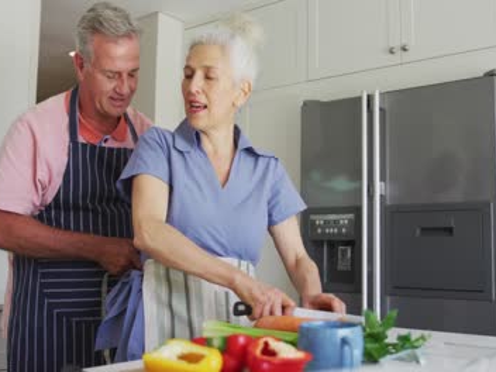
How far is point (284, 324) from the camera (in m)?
0.811
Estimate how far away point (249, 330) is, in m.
0.743
